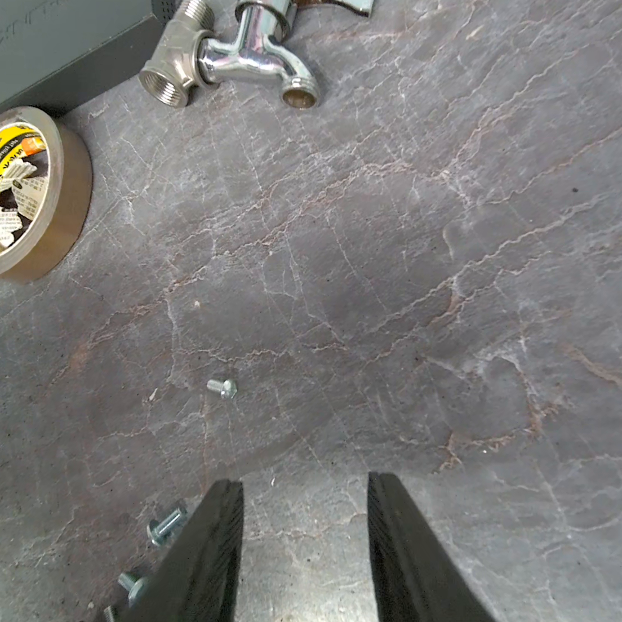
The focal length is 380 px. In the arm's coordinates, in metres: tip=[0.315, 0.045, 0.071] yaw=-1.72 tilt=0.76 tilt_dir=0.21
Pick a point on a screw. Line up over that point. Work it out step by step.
Screw: at (160, 530)
Where the gripper would land: (357, 463)
Gap right in the picture ≈ -0.090 m
Gap up in the picture ≈ -0.030 m
Picture right, in the arm's axes = (cos(yaw), sin(yaw)) = (cos(-1.72), sin(-1.72)) = (-0.149, -0.989)
Picture up, in the arm's axes = (-sin(yaw), cos(yaw)) = (0.989, -0.149)
Move = gap right × picture right + gap up × picture up = -0.090 × (-0.149, -0.989) + (-0.030) × (0.989, -0.149) = (-0.016, 0.093) m
Goal = tip + move = (0.315, 0.045) + (-0.016, 0.093) = (0.299, 0.138) m
Distance to move = √((-0.016)² + 0.093²) = 0.094 m
Lined up already (within 0.02 m)? 0.094 ≥ 0.02, so no
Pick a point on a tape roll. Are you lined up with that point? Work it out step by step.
Tape roll: at (25, 142)
Where the gripper would land: (357, 463)
Gap right in the picture ≈ -0.206 m
Gap up in the picture ≈ 0.170 m
Picture right, in the arm's axes = (cos(yaw), sin(yaw)) = (cos(-1.72), sin(-1.72)) = (-0.149, -0.989)
Picture up, in the arm's axes = (-sin(yaw), cos(yaw)) = (0.989, -0.149)
Move = gap right × picture right + gap up × picture up = -0.206 × (-0.149, -0.989) + 0.170 × (0.989, -0.149) = (0.199, 0.178) m
Goal = tip + move = (0.315, 0.045) + (0.199, 0.178) = (0.514, 0.223) m
Distance to move = √(0.199² + 0.178²) = 0.267 m
Lined up (within 0.02 m)? 0.267 ≥ 0.02, so no
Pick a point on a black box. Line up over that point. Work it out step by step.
Black box: at (59, 32)
Where the gripper would land: (357, 463)
Gap right in the picture ≈ -0.173 m
Gap up in the picture ≈ 0.227 m
Picture right, in the arm's axes = (cos(yaw), sin(yaw)) = (cos(-1.72), sin(-1.72)) = (-0.149, -0.989)
Picture up, in the arm's axes = (-sin(yaw), cos(yaw)) = (0.989, -0.149)
Move = gap right × picture right + gap up × picture up = -0.173 × (-0.149, -0.989) + 0.227 × (0.989, -0.149) = (0.250, 0.137) m
Goal = tip + move = (0.315, 0.045) + (0.250, 0.137) = (0.565, 0.182) m
Distance to move = √(0.250² + 0.137²) = 0.285 m
Lined up already (within 0.02 m)? 0.285 ≥ 0.02, so no
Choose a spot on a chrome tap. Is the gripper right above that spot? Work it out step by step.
Chrome tap: at (194, 60)
Where the gripper would land: (357, 463)
Gap right in the picture ≈ -0.075 m
Gap up in the picture ≈ 0.182 m
Picture right, in the arm's axes = (cos(yaw), sin(yaw)) = (cos(-1.72), sin(-1.72)) = (-0.149, -0.989)
Picture up, in the arm's axes = (-sin(yaw), cos(yaw)) = (0.989, -0.149)
Move = gap right × picture right + gap up × picture up = -0.075 × (-0.149, -0.989) + 0.182 × (0.989, -0.149) = (0.191, 0.047) m
Goal = tip + move = (0.315, 0.045) + (0.191, 0.047) = (0.506, 0.092) m
Distance to move = √(0.191² + 0.047²) = 0.197 m
Lined up (within 0.02 m)? 0.197 ≥ 0.02, so no
